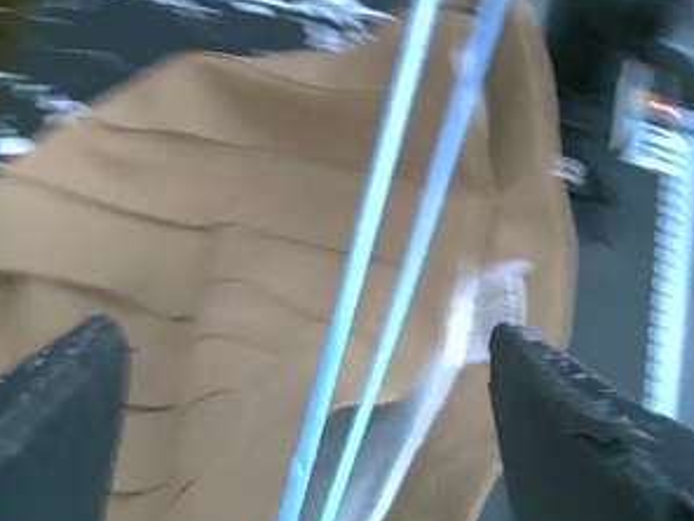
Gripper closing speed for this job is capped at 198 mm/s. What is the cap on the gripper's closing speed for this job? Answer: The closing speed is capped at 198 mm/s.
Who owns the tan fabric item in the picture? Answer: Can't tell from the photo.
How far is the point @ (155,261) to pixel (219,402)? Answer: 8.6cm
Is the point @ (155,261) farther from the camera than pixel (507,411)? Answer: yes
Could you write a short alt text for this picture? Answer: Wrinkled tan fabric lies between two dark gripper fingers, with pale blue strips crossing the view.
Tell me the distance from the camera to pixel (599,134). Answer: 61.1cm
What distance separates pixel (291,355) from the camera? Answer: 46.7cm
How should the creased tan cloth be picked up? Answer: Pinch a fold gently, then lift slowly.
